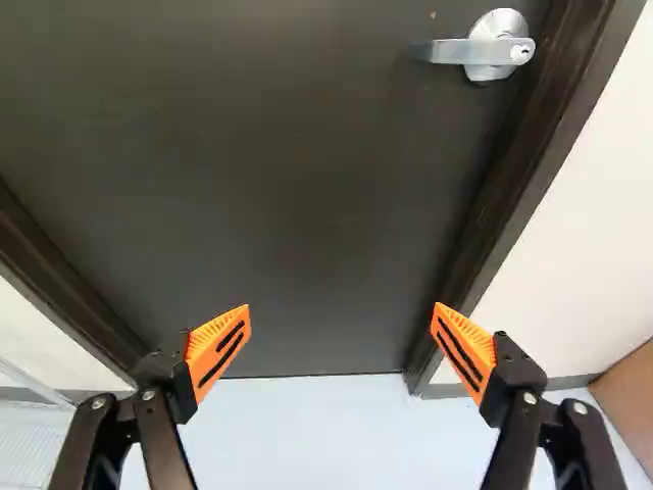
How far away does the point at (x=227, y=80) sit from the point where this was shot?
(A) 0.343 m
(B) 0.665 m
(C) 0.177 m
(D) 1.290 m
(A) 0.343 m
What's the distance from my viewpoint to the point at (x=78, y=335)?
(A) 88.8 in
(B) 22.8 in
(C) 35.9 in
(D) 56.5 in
(B) 22.8 in
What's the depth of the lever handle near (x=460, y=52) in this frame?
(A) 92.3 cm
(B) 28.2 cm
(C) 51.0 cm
(B) 28.2 cm
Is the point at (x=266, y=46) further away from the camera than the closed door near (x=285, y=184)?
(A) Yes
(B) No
(B) No
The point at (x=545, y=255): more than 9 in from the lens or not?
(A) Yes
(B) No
(A) Yes
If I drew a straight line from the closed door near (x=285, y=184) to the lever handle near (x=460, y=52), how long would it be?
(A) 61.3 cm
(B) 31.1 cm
(B) 31.1 cm
